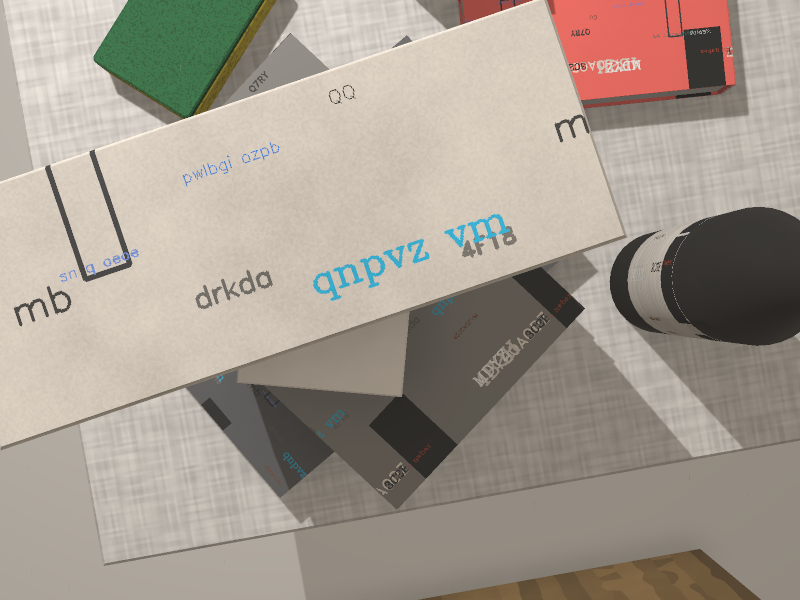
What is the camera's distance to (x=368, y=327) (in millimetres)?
412

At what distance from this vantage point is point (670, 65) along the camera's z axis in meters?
0.478

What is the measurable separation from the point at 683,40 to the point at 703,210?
99 mm

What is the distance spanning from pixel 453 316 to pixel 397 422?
6.5 centimetres

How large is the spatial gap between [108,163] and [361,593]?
1.003 meters

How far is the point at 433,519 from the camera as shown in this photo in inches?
43.61

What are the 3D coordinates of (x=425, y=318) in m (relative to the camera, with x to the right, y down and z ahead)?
(0.014, 0.010, 0.458)

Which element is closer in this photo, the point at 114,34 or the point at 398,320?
the point at 398,320

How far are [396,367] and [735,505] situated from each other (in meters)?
0.857

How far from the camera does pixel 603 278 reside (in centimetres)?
50.2

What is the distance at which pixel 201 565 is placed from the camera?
1.108 m

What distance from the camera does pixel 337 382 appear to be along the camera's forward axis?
1.353 feet

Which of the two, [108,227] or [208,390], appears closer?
[108,227]

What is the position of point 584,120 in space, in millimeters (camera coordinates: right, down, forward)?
(43, -42, 196)

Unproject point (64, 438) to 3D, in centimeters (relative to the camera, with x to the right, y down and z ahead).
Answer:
(-44.0, 18.2, 110.8)

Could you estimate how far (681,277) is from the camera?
1.228 feet

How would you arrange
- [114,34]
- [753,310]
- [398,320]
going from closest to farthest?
[753,310]
[398,320]
[114,34]

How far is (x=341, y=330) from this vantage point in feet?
0.644

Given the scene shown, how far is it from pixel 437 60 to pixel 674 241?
0.787 ft

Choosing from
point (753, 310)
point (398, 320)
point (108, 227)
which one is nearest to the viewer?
point (108, 227)

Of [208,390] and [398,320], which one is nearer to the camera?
[398,320]

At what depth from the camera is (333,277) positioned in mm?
196

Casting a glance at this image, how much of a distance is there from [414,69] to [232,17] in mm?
315
